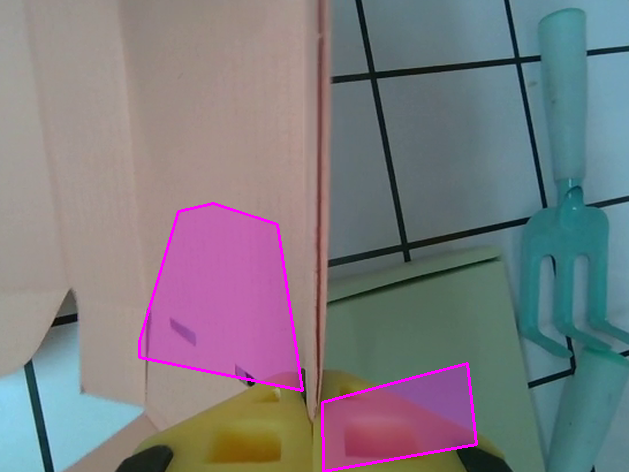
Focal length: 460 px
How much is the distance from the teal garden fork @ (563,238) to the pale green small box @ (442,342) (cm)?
10.1 cm
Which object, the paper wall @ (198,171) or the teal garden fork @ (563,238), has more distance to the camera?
the teal garden fork
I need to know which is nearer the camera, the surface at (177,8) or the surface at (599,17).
the surface at (177,8)
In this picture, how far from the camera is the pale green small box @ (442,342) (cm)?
26.6 cm
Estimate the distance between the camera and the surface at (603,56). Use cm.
30.4 cm
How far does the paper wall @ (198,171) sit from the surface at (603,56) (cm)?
30.6 cm
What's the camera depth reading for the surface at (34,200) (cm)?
17.5 cm
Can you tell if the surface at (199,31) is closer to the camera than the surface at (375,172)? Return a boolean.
true
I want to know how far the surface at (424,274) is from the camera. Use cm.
26.6 cm
